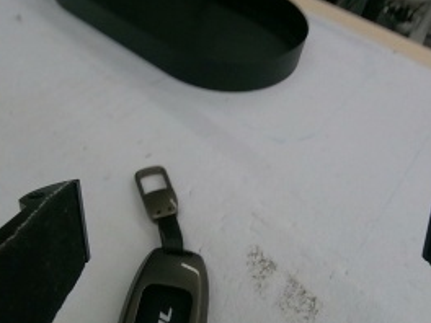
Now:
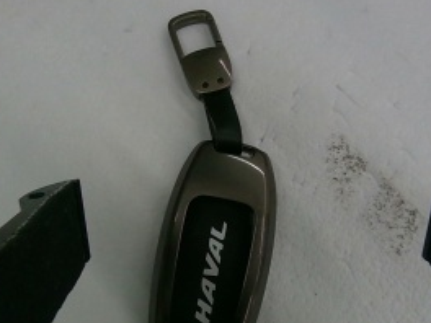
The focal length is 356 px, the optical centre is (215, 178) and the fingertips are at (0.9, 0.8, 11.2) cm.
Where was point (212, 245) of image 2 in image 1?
out of view
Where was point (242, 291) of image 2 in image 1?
out of view
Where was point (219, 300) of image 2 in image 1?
out of view
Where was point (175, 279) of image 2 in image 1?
out of view
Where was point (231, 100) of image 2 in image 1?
[177, 223]
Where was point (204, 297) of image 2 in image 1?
out of view
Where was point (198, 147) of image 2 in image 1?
[151, 252]
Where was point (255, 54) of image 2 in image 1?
[195, 193]
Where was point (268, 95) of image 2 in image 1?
[204, 220]
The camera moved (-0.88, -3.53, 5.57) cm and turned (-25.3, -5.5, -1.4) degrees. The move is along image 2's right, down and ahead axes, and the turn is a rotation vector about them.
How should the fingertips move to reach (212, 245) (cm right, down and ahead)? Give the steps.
Same point in image 1: out of view, so can't triangulate
Depth ≈ 13.1 cm
Right of the camera = (x - centre x) × depth / focal length = (212 - 215) × 13.1 / 356 = -0.1 cm
Down from the camera = (y - centre y) × depth / focal length = (245 - 178) × 13.1 / 356 = 2.5 cm
From the fingertips = (right, down, depth) - fingertips = (-0.1, 2.5, 13.1) - (0.9, 0.8, 11.2) = (-1.0, 1.7, 1.9) cm
Between the fingers? no
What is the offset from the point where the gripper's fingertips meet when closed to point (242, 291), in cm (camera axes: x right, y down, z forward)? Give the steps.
Same point in image 1: out of view, so can't triangulate
Depth ≈ 12.5 cm
Right of the camera = (x - centre x) × depth / focal length = (242 - 215) × 12.5 / 356 = 0.9 cm
Down from the camera = (y - centre y) × depth / focal length = (291 - 178) × 12.5 / 356 = 4.0 cm
From the fingertips = (right, down, depth) - fingertips = (0.9, 4.0, 12.5) - (0.9, 0.8, 11.2) = (0.0, 3.2, 1.3) cm
Between the fingers? no
